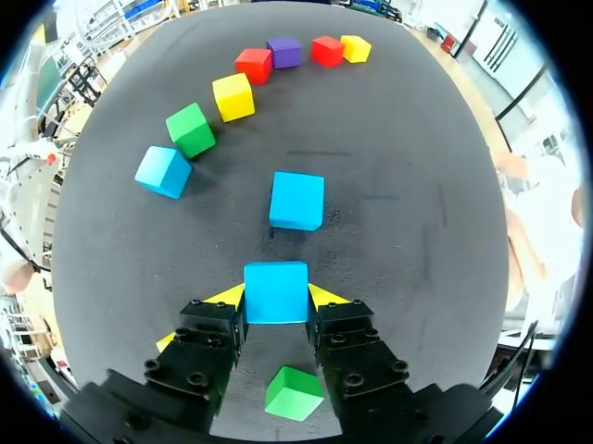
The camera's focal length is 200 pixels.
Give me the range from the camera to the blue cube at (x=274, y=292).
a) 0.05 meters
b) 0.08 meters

b) 0.08 meters

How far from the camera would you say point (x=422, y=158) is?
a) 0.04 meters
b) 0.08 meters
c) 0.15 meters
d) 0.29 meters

c) 0.15 meters

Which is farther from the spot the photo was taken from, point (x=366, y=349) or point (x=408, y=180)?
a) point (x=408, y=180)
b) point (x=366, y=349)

a) point (x=408, y=180)

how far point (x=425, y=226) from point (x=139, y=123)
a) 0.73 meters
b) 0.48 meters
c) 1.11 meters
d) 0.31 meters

d) 0.31 meters

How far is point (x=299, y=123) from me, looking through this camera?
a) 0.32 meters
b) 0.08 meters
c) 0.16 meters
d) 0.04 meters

c) 0.16 meters

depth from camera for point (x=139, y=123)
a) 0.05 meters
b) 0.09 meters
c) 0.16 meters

c) 0.16 meters

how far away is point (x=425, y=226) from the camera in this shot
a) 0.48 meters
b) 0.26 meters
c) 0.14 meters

c) 0.14 meters

